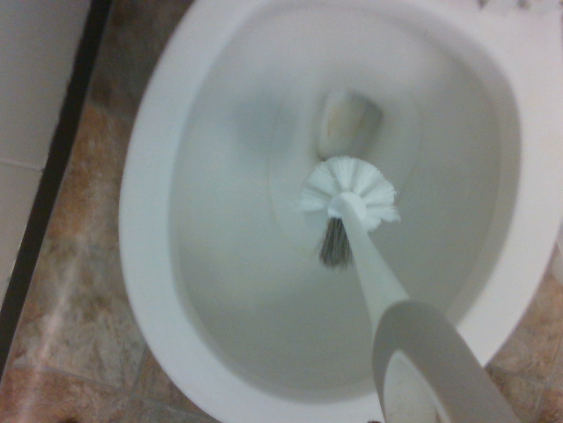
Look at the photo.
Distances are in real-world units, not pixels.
Input: Report the point-to-point distance between the point at (165, 205) and the point at (430, 174).
Output: 28 centimeters
Input: Depth estimate for the point at (165, 205), please.
Output: 46 centimeters
Input: camera to the point at (178, 167) distance pls
Output: 47 centimeters
Input: Estimate the distance between the camera and the point at (186, 176).
Output: 51 centimeters
Input: How far from the camera would you say the point at (505, 293) is?
Output: 44 centimeters
Input: Quick one: depth of the point at (301, 137)?
Output: 67 centimeters
